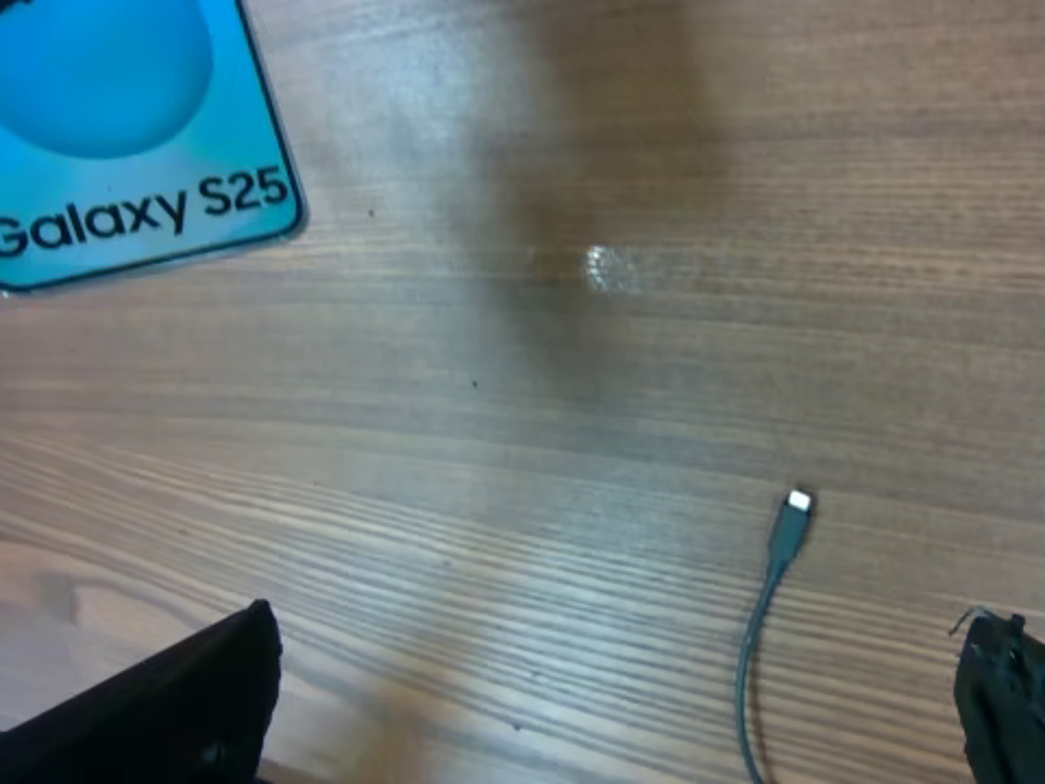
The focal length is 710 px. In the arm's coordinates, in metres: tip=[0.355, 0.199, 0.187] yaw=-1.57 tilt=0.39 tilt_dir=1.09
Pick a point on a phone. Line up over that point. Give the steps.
Phone: pixel (112, 151)
Where the gripper would land: (797, 363)
Error right in the picture ≈ -0.137 m
Error up in the picture ≈ 0.069 m
Picture right, in the arm's axes = (cos(yaw), sin(yaw)) = (cos(-1.57), sin(-1.57)) = (0.001, -1.000)
Picture up, in the arm's axes = (-sin(yaw), cos(yaw)) = (1.000, 0.001)
Move = error right × picture right + error up × picture up = -0.137 × (0.001, -1.000) + 0.069 × (1.000, 0.001) = (0.069, 0.137) m
Target = tip + move = (0.355, 0.199) + (0.069, 0.137) = (0.424, 0.336) m
Distance to move = √(0.069² + 0.137²) = 0.153 m
Lined up to begin with (within 0.02 m)? 0.153 ≥ 0.02, so no
